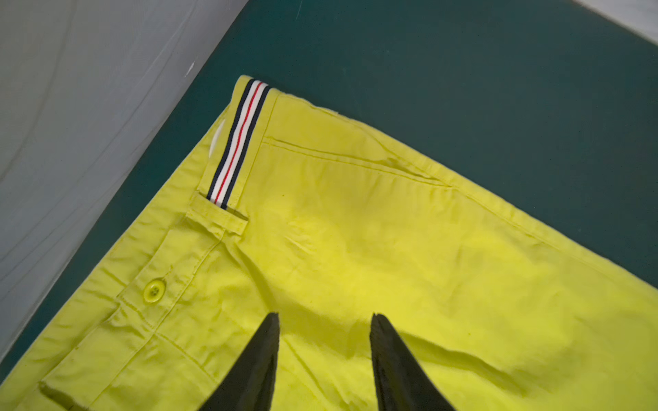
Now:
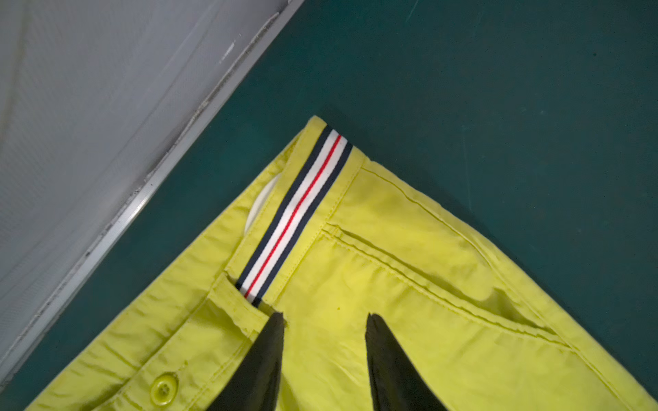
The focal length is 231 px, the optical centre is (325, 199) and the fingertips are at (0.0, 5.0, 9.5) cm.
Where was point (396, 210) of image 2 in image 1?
[306, 117]
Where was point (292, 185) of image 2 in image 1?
[235, 117]
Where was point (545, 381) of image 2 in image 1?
[440, 211]
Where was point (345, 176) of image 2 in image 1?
[269, 102]
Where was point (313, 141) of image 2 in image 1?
[242, 89]
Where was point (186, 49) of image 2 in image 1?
[160, 63]
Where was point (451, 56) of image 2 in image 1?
[325, 30]
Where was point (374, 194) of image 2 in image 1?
[289, 108]
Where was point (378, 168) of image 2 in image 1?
[290, 95]
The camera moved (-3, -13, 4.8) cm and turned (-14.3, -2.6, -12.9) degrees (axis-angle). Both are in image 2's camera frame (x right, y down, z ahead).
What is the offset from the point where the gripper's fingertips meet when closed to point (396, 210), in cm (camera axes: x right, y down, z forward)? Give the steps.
Same point in image 1: (306, 117)
Lens distortion: small
Without the rotation = (306, 117) rotated by (14.3, 2.6, 12.9) degrees = (343, 43)
Disparity in y = 43 - 210 = -167 px
Pixels from centre = 43 - 199 = -156 px
Depth = (focal length * move down - pixels from centre * move ahead) / disparity = (231 * (-13) - (-156) * 4.8) / (-167) = (-3003 - (-748.8)) / (-167) = -2254.2 / (-167) = 13.5 cm
Right of the camera = (x - centre x) * depth / focal length = (396 - 325) * 13.5 / 231 = 4.1 cm
Down from the camera = (y - centre y) * depth / focal length = (210 - 199) * 13.5 / 231 = 0.6 cm
From the fingertips = (right, down, depth) - fingertips = (4.1, 0.6, 13.5) - (0.0, 5.0, 9.5) = (4.1, -4.4, 4.0) cm
Between the fingers? no
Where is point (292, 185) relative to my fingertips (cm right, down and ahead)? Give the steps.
Same point in image 1: (235, 117)
Lens distortion: small
Without the rotation = (235, 117) rotated by (14.3, 2.6, 12.9) degrees = (265, 26)
Disparity in y = 26 - 185 = -159 px
Pixels from centre = 26 - 199 = -173 px
Depth = (focal length * move down - pixels from centre * move ahead) / disparity = (231 * (-13) - (-173) * 4.8) / (-159) = (-3003 - (-830.4)) / (-159) = -2172.6 / (-159) = 13.7 cm
Right of the camera = (x - centre x) * depth / focal length = (292 - 325) * 13.7 / 231 = -2.0 cm
Down from the camera = (y - centre y) * depth / focal length = (185 - 199) * 13.7 / 231 = -0.8 cm
From the fingertips = (right, down, depth) - fingertips = (-2.0, -0.8, 13.7) - (0.0, 5.0, 9.5) = (-2.0, -5.8, 4.2) cm
Between the fingers? no
